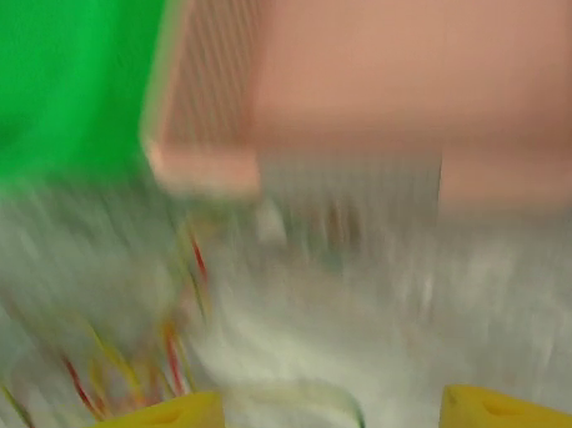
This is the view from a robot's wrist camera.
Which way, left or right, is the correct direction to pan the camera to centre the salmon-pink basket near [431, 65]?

right

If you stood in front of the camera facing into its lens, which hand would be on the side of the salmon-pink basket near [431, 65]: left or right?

left

